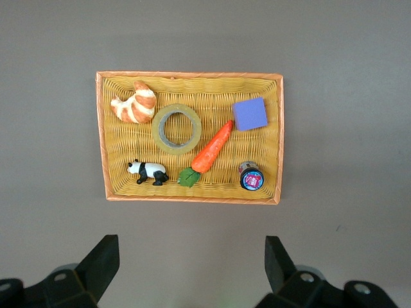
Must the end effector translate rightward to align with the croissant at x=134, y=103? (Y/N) N
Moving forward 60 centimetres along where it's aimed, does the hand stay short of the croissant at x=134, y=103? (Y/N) N
